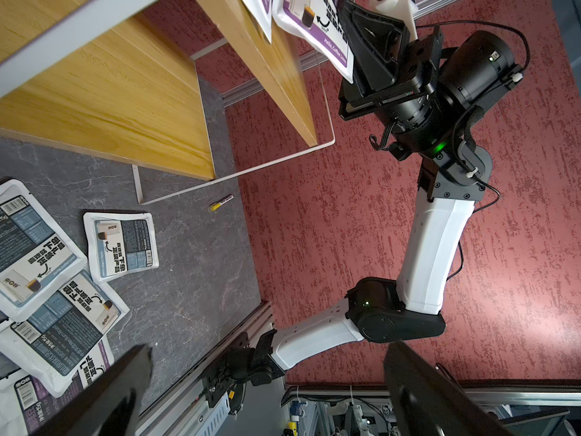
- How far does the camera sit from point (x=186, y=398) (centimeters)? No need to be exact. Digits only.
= 45
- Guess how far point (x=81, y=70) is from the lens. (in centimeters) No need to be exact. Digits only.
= 21
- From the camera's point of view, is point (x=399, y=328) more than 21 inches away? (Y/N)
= N.
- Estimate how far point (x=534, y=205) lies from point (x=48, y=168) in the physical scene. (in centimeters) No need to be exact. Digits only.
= 104
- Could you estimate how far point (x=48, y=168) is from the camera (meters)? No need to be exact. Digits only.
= 0.30
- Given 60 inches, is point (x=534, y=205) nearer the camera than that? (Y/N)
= Y.
